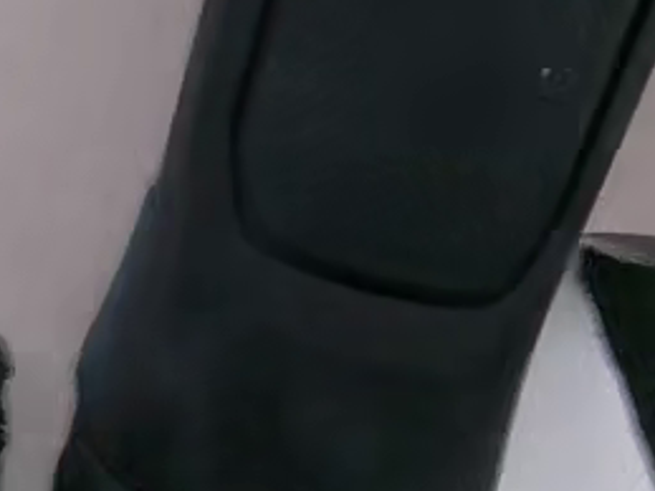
> distance from camera to the point at (423, 261) in millimeters?
82 mm
> Find the distance between the point at (547, 294) and the camera. Give it in millimeters.
87 mm
> How far does the camera sit from the point at (193, 102) in millimeters?
79 mm
